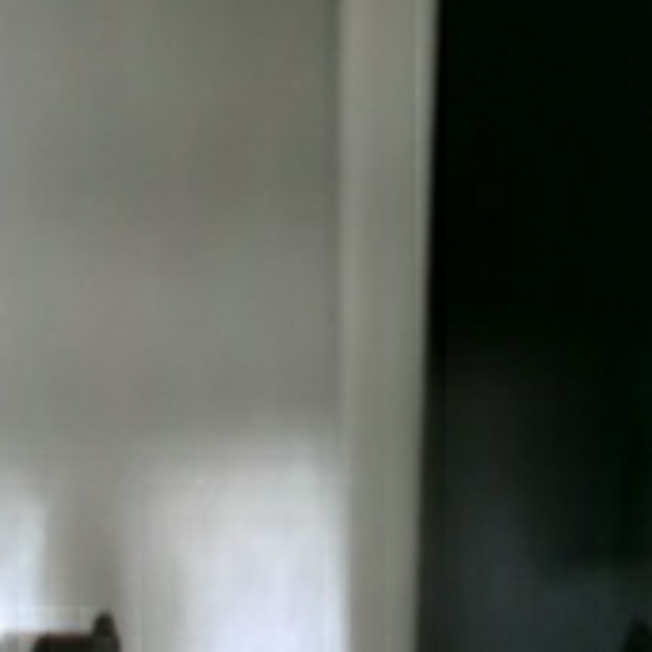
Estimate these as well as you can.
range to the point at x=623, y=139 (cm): 8.6
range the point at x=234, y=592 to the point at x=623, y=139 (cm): 6.9
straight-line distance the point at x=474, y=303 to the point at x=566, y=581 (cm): 3.8
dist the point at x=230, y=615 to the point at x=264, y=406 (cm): 2.1
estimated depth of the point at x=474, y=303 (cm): 7.8
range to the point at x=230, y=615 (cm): 9.5
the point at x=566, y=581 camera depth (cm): 9.8
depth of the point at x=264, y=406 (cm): 8.8
